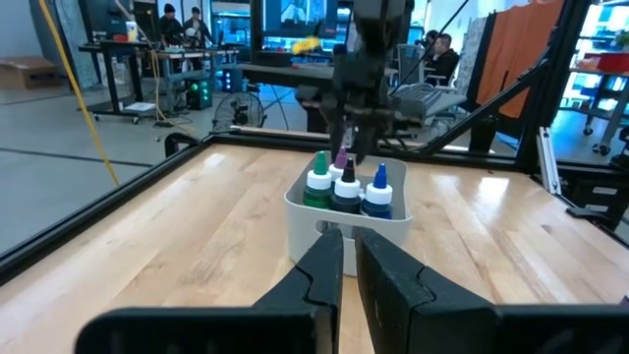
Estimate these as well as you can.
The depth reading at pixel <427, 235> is 0.45 m.
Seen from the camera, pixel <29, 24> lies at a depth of 4.94 m.
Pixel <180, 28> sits 4.26 m from the camera.
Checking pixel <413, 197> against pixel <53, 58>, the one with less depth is pixel <413, 197>.
